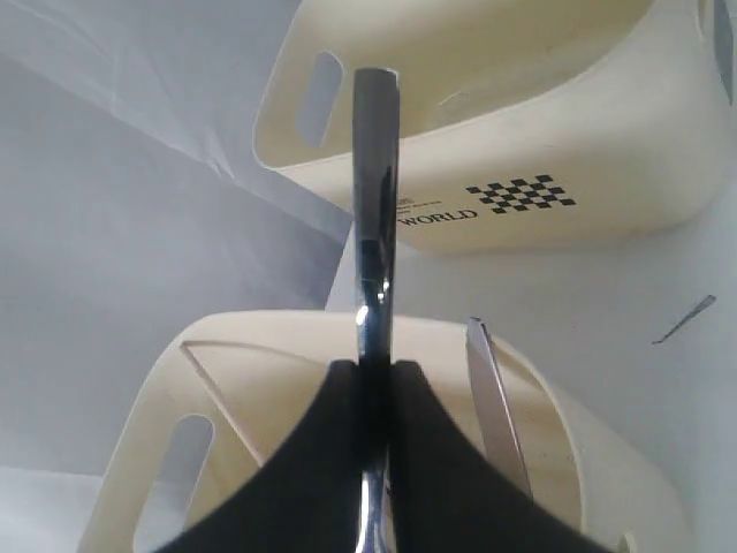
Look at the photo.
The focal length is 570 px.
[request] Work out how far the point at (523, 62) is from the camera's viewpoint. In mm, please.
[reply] 425 millimetres.
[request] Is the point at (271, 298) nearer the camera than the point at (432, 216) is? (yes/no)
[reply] No.
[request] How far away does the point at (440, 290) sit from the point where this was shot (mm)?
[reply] 406 millimetres.
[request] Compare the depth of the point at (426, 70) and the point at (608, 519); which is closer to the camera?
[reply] The point at (608, 519).
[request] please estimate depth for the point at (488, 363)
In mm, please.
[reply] 179 millimetres.
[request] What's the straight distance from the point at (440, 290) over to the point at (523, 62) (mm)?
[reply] 181 millimetres.
